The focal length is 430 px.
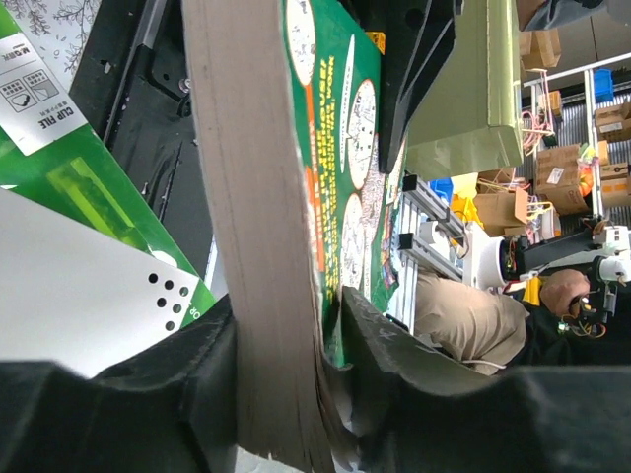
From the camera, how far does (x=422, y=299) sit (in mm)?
805

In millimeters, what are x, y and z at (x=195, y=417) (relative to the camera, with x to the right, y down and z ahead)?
(-20, 29, 68)

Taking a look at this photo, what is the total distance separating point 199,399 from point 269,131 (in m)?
0.056

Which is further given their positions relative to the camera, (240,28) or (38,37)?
(38,37)

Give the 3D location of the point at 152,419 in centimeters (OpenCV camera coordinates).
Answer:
(-2.0, 2.2, 5.0)

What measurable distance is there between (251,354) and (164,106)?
1.135ft

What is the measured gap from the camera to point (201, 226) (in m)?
0.410

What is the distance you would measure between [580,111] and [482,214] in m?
1.634

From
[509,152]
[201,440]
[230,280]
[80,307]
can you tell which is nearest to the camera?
[201,440]

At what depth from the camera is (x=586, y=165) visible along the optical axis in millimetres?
3383

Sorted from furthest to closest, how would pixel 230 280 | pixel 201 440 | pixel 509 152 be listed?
pixel 509 152, pixel 230 280, pixel 201 440

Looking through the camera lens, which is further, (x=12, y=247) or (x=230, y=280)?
(x=12, y=247)

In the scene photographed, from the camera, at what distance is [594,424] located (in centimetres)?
3.2

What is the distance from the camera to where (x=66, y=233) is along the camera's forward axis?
0.935 feet

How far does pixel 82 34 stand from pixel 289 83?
333 mm

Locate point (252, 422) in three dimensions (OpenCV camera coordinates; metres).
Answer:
(-0.016, 0.048, 0.108)

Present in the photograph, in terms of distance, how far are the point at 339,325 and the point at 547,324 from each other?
97.3cm

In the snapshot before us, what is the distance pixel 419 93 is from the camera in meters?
0.223

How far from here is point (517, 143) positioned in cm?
65.2

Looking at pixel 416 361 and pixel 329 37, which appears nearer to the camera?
pixel 416 361

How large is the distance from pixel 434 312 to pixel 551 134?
3630mm

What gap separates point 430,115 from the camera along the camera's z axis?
2.251ft

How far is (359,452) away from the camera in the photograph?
101mm
